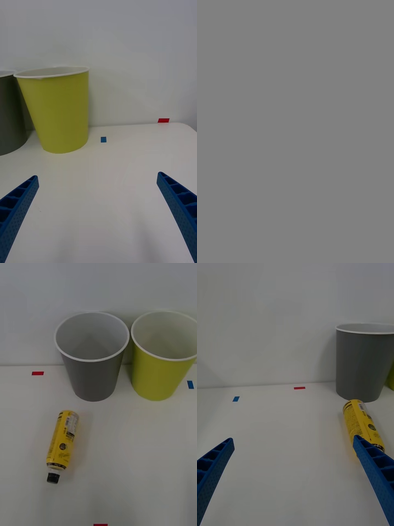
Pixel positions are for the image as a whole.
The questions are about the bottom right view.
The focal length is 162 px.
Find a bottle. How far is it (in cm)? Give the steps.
Pixel: (363, 425)
Opposite edges: (349, 435), (373, 423)
Apparent size = √((373 − 349)² + (435 − 423)²) = 27 px
Real size ≈ 6.2 cm
Depth = focal length × real size ÷ apparent size = 162 × 6.2 ÷ 27 = 37.2 cm
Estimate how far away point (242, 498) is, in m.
0.294
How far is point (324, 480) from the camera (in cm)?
31.7
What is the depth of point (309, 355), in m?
0.635
